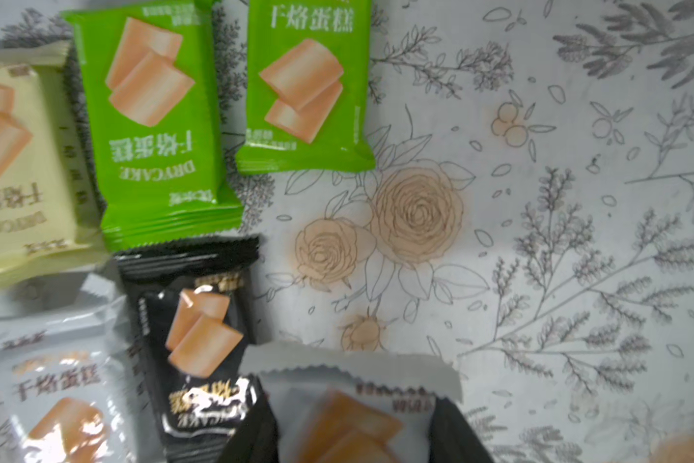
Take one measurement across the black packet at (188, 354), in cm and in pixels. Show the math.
True span ≈ 4.5 cm
Endpoints: (142, 366), (253, 339)
Apparent span = √((253 - 142)² + (366 - 339)²) = 114 px
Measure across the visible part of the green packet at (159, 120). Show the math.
True span ≈ 4.4 cm
Endpoints: (91, 131), (218, 112)
Apparent span = √((218 - 91)² + (131 - 112)²) = 128 px
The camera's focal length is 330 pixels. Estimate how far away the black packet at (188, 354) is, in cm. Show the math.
Distance from the camera = focal length · true span / apparent span = 330 · 4.5 / 114 = 13.0 cm
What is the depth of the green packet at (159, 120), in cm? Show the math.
Distance from the camera = focal length · true span / apparent span = 330 · 4.4 / 128 = 11.3 cm
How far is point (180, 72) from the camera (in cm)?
11.5
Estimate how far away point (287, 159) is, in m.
0.124
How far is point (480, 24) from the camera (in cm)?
13.3
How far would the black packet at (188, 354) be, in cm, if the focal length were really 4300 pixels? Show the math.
Distance from the camera = focal length · true span / apparent span = 4300 · 4.5 / 114 = 169.7 cm
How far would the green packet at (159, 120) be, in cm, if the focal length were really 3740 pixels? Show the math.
Distance from the camera = focal length · true span / apparent span = 3740 · 4.4 / 128 = 128.6 cm
